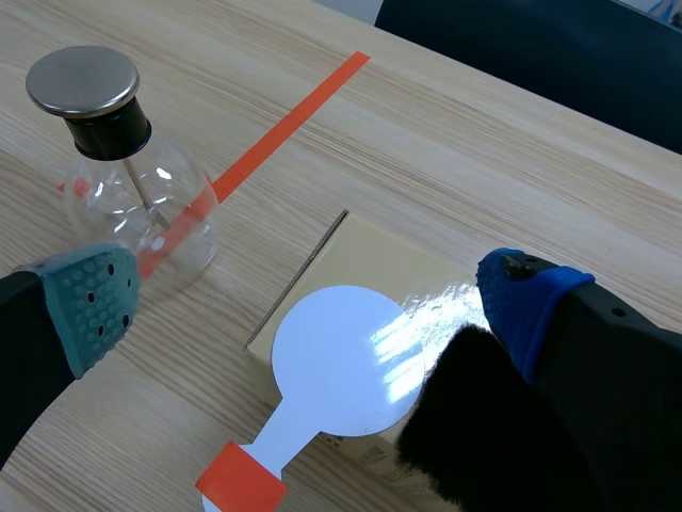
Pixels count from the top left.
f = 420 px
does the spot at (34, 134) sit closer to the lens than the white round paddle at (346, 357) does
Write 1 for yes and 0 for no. 0
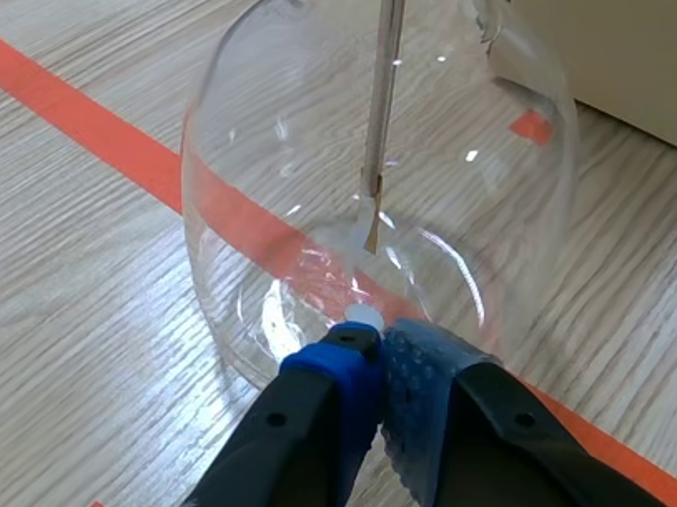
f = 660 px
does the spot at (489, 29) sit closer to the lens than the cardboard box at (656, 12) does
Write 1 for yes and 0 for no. 1
